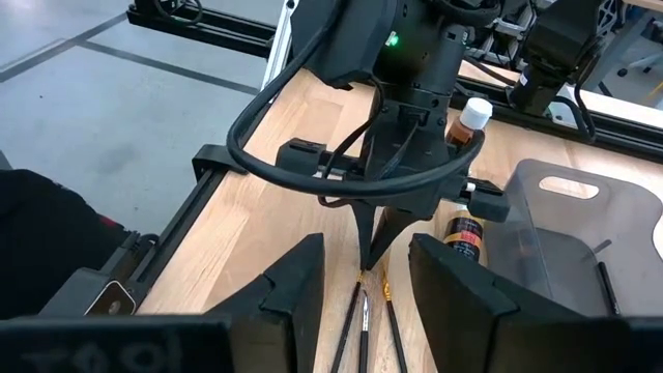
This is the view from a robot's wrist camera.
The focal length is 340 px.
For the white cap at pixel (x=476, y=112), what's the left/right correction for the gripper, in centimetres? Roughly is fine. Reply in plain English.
For the fingers to line up with the white cap at pixel (x=476, y=112), the hand should shift 13 centimetres right.
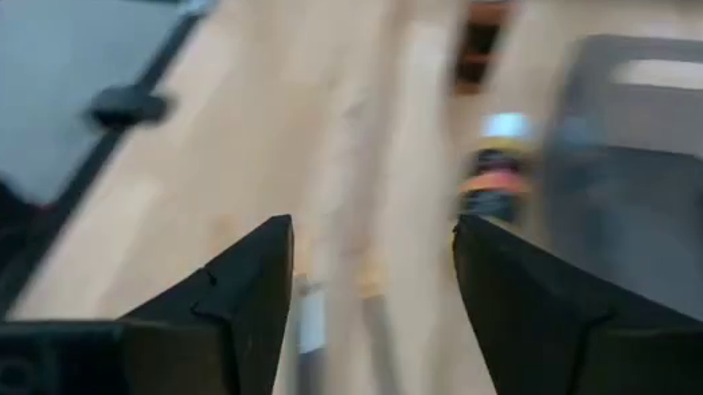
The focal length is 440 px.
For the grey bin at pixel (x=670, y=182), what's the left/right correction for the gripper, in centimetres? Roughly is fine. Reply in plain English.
For the fingers to line up with the grey bin at pixel (x=670, y=182), the hand should shift 20 centimetres right.
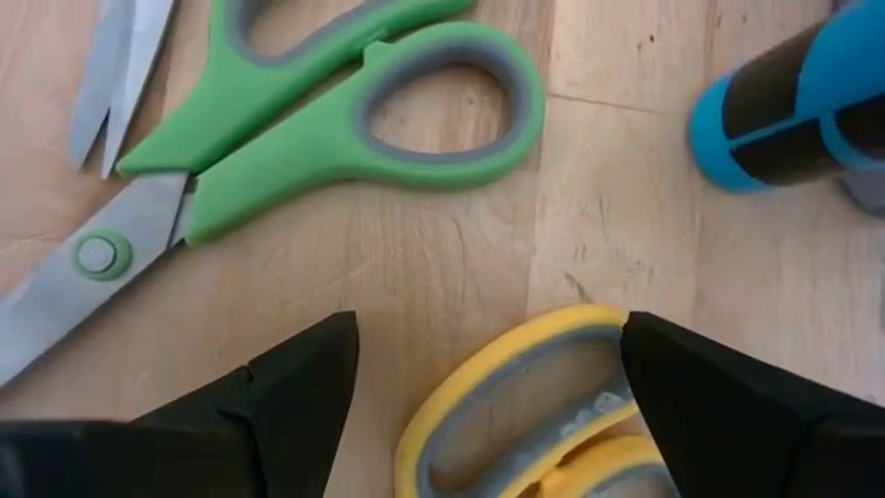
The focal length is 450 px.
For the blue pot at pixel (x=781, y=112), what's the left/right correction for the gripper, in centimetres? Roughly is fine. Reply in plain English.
For the fingers to line up with the blue pot at pixel (x=781, y=112), the hand should shift 6 centimetres right.
